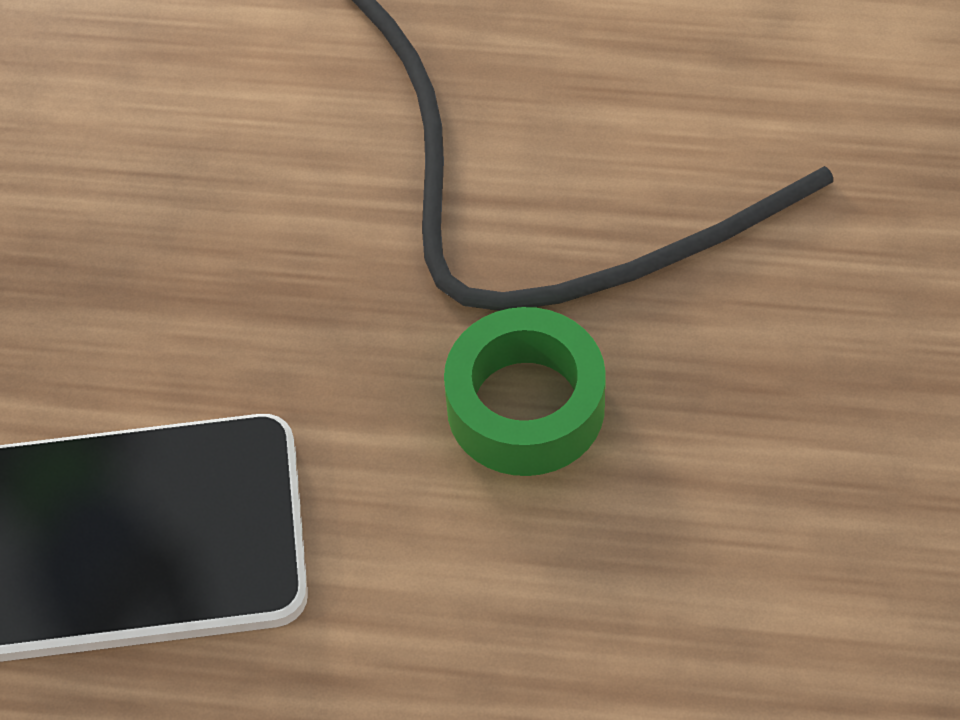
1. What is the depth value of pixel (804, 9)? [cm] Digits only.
74.9
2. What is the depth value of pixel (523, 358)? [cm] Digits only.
67.5
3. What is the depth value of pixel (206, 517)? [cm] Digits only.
64.3
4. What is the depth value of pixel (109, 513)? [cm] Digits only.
64.5
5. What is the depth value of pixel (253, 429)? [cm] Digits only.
65.9
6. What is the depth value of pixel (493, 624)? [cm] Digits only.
63.0
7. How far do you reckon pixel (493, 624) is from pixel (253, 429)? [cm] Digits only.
9.6
